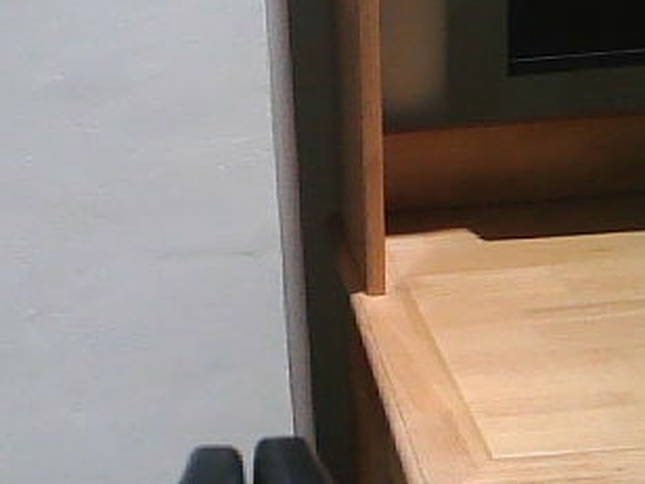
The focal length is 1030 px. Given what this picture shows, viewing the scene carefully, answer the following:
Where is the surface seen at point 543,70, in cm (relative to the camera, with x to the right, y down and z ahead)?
(18.4, -14.4, 89.0)

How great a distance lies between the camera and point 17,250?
0.799 m

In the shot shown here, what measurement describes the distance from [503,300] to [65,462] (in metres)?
0.385

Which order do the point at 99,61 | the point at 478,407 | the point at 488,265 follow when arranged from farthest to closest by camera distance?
1. the point at 488,265
2. the point at 99,61
3. the point at 478,407

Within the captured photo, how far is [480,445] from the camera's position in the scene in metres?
0.599

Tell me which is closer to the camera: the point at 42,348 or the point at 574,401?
the point at 574,401

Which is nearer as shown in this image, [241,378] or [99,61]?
[99,61]

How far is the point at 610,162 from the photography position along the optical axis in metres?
1.064

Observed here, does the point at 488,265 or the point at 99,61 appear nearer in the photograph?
the point at 99,61

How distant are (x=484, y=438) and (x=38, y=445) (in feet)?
1.369

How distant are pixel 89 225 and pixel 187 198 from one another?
80mm

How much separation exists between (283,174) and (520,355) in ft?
0.736

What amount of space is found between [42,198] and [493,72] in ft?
1.636

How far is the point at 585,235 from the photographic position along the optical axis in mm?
952

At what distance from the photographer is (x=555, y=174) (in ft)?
3.491

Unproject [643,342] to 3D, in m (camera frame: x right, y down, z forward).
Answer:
(0.216, 0.068, 0.723)

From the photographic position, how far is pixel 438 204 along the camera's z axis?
41.77 inches

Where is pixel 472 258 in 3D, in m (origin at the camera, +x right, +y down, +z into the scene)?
(0.129, 0.015, 0.907)

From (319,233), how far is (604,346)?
364mm

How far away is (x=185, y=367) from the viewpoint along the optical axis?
0.844 metres

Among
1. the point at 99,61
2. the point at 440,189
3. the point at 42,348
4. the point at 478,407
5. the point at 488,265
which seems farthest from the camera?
the point at 440,189

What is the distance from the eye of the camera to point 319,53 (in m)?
1.007

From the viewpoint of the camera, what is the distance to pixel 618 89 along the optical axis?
1.079m
